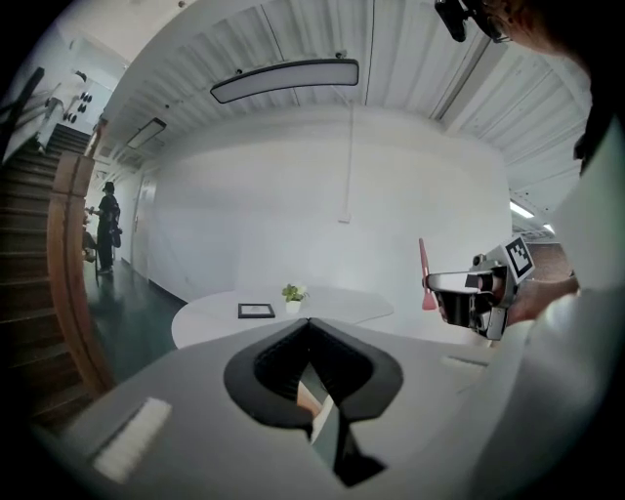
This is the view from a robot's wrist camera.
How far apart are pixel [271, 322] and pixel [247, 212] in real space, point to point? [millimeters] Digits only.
1165
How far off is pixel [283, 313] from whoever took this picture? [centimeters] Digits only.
64.0
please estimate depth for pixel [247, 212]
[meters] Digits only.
1.394
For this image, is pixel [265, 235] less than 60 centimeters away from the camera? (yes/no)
no
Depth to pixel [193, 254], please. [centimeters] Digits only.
154.4
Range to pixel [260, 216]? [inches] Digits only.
53.8
